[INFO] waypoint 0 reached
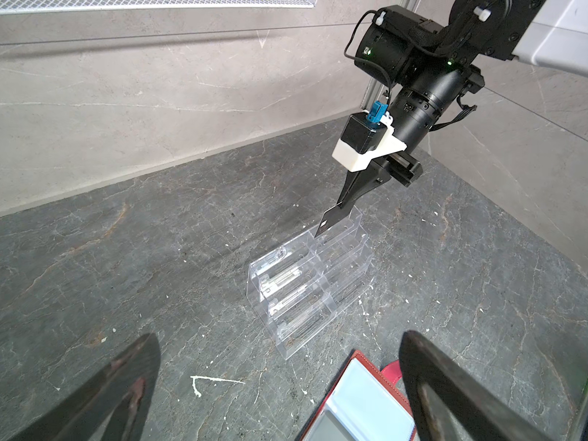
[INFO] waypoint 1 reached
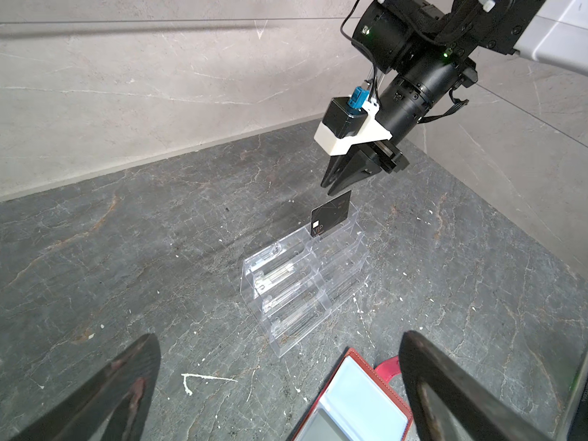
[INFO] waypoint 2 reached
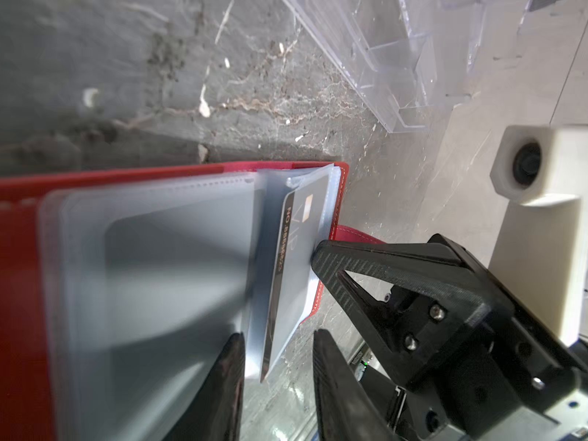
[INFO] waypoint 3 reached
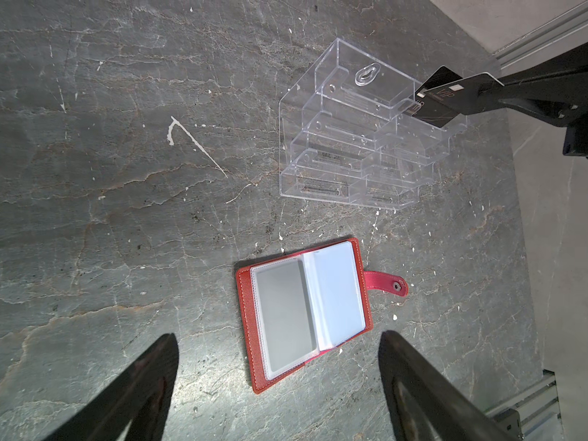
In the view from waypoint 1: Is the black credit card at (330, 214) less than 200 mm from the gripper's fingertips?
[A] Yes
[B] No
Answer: B
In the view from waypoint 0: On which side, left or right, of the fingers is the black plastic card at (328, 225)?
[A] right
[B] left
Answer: A
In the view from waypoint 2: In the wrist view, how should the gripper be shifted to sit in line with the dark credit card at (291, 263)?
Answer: right 6 mm, up 13 mm
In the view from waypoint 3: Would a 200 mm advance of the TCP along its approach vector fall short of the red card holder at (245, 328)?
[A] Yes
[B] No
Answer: B
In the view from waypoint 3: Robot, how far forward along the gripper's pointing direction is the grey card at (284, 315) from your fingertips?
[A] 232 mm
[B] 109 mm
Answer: B
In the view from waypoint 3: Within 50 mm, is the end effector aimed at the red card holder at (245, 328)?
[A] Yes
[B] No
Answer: B
